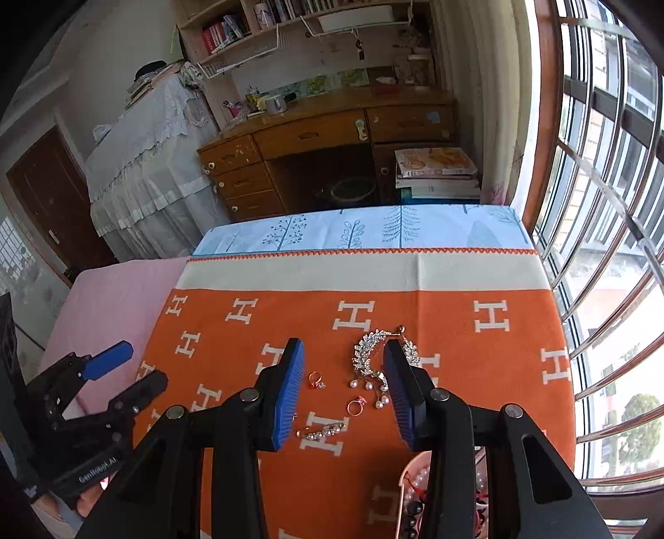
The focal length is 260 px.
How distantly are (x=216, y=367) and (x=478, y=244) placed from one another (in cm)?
42.7

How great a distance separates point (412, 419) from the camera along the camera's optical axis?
0.227ft

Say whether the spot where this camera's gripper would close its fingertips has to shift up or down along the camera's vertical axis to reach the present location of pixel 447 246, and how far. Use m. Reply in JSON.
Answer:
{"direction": "up", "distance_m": 0.096}

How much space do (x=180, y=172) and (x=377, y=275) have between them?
1277 mm

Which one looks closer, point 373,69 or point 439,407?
point 439,407

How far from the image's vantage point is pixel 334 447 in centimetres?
22.7

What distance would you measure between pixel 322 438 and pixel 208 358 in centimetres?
20.7

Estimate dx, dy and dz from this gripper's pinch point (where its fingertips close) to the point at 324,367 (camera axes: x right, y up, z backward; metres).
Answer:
(-0.023, -0.060, -0.158)

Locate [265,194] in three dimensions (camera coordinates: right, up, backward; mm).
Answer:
(-396, 463, -1196)

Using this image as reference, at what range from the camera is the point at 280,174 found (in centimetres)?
114.6

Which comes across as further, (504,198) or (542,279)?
(504,198)

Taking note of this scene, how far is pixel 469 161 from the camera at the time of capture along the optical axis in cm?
68.0

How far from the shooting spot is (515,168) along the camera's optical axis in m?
0.431

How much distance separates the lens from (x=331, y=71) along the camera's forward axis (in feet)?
3.427

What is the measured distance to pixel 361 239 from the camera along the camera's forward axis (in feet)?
1.329

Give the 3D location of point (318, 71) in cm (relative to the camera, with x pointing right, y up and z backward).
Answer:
(-13.9, 120.2, -104.9)

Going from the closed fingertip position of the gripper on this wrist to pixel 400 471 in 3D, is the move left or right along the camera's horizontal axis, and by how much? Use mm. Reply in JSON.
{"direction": "right", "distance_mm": 55}

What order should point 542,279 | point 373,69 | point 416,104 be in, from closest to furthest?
point 542,279 < point 416,104 < point 373,69

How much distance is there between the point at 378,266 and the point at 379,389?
0.174 metres

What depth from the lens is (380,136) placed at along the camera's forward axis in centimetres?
86.5

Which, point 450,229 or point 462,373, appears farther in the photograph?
point 450,229

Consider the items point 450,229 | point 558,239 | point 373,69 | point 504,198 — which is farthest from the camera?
point 373,69

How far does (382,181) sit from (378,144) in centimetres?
17.6

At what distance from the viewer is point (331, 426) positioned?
24.2cm

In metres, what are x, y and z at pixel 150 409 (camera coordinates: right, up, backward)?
(-0.316, -0.203, -0.289)

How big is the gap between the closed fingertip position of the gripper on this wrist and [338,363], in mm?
166

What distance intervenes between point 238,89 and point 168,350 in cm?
157.7
